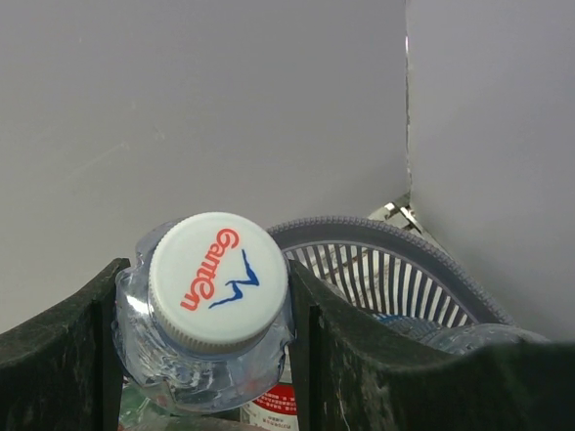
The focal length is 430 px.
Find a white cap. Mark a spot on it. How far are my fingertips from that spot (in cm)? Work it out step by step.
Where the fingertips would meet: at (208, 268), depth ≈ 14.9 cm
White cap: at (217, 266), depth ≈ 11.0 cm
Ahead = object depth - fingertip depth = 11.0 - 14.9 = -3.9 cm
Right of the fingertips ≈ 0.4 cm
Down from the fingertips ≈ -0.5 cm
Total distance = sqrt(ahead^2 + right^2 + down^2) = sqrt((-3.9)^2 + 0.4^2 + (-0.5)^2) = 4.0 cm
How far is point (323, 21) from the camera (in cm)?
31.1
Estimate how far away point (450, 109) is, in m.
0.371
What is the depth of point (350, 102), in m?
0.382
